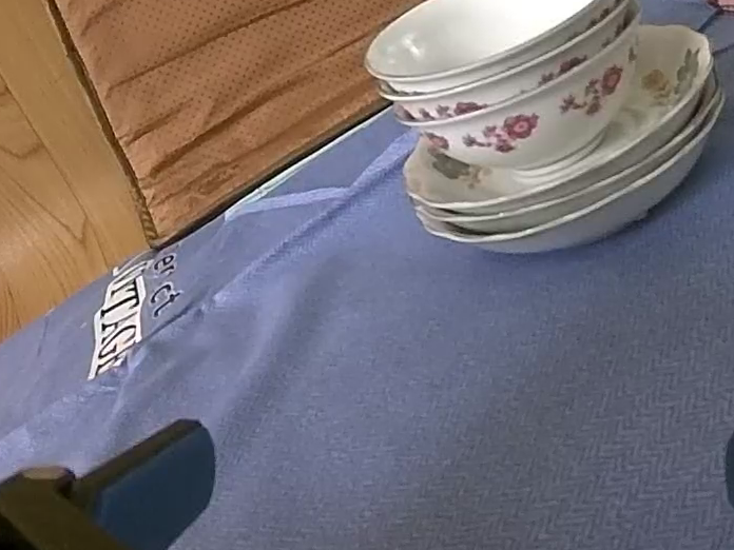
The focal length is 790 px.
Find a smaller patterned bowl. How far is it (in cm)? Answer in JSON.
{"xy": [555, 122], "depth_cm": 22.6}
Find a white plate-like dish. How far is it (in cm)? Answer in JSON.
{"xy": [673, 70], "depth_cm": 24.2}
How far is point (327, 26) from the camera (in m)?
0.580
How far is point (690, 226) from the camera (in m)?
0.222
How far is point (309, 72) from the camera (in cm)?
57.7
